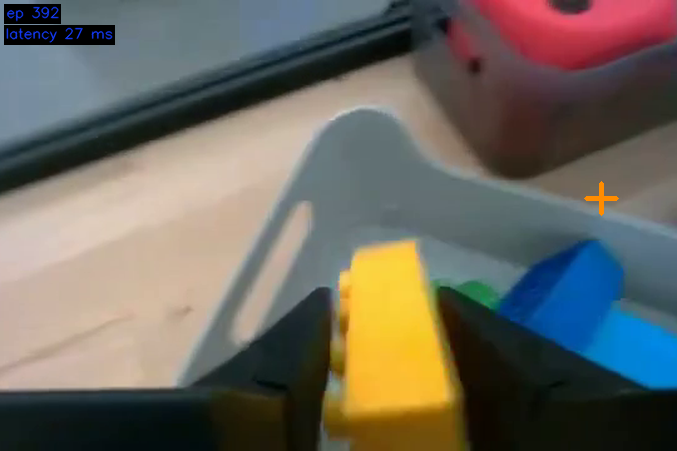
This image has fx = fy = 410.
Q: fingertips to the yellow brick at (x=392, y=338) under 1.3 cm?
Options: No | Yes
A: No
